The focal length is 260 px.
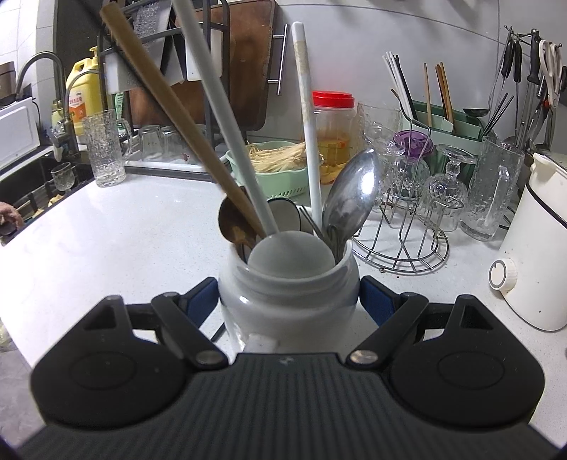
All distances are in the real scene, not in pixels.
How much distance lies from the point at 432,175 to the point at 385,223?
10.3 cm

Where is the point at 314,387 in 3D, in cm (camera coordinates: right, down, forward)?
(0.6, 3.6, 4.6)

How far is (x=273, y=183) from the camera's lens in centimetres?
37.6

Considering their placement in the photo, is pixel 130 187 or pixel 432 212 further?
pixel 130 187

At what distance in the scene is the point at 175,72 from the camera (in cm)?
40.9

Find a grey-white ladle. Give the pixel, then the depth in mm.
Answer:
(227, 124), 74 mm

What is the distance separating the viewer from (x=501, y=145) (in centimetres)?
31.4

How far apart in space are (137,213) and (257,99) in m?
0.305

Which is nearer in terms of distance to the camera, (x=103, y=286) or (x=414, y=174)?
(x=103, y=286)

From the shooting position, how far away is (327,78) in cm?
47.5

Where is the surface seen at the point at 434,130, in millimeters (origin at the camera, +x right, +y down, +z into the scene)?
(239, -140, 359)

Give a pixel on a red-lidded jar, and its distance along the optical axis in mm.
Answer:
(333, 131), 442 mm

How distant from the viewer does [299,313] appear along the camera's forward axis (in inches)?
4.03

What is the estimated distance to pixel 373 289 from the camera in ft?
0.367

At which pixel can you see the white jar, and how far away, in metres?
(287, 297), 0.102 metres

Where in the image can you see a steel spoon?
[353, 195]

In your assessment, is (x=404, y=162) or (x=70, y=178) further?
(x=70, y=178)

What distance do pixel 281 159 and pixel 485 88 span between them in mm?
450

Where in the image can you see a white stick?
(307, 117)

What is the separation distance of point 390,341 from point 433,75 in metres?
0.532

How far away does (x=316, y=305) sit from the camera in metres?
0.105

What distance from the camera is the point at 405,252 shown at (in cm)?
32.0

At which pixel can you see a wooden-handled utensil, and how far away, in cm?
[177,117], 7.1 cm
